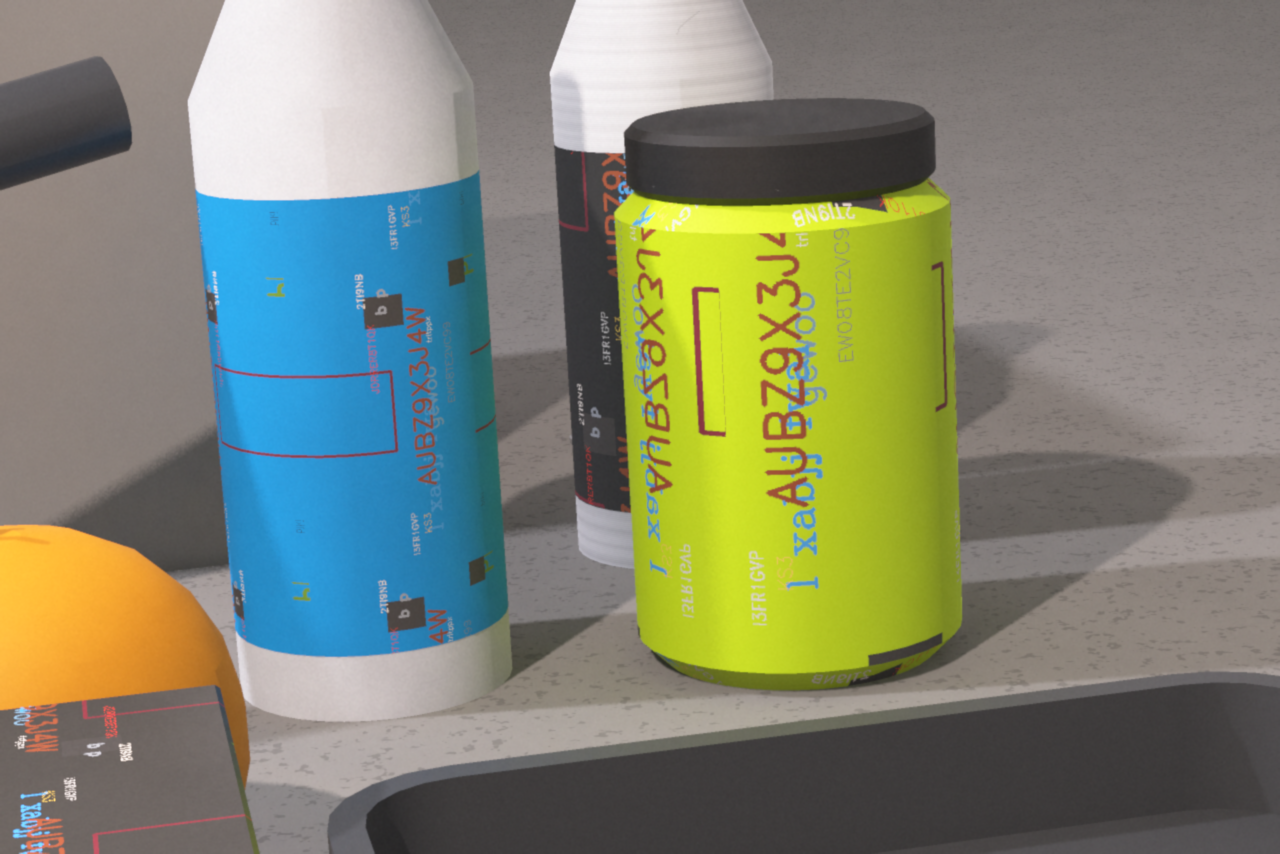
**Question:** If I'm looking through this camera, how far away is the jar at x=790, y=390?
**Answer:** about 59.2cm

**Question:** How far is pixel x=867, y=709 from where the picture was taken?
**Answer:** about 59.9cm

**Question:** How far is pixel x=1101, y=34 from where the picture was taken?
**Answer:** about 200.8cm

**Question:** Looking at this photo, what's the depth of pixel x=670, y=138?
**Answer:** about 59.5cm

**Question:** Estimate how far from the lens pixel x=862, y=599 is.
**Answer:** about 60.5cm

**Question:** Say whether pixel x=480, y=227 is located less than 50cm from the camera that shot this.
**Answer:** nope

